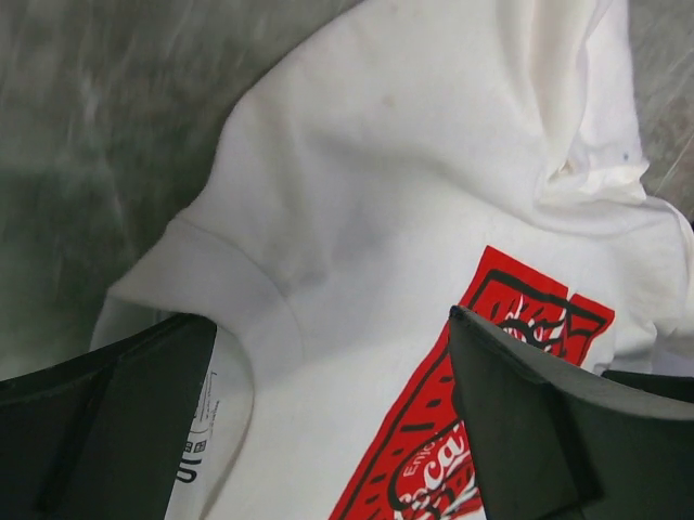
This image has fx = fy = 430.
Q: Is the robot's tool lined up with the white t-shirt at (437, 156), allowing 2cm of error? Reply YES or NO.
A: NO
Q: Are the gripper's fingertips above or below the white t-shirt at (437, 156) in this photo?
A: Below.
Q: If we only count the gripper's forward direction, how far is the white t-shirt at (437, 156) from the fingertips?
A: Approx. 64mm.
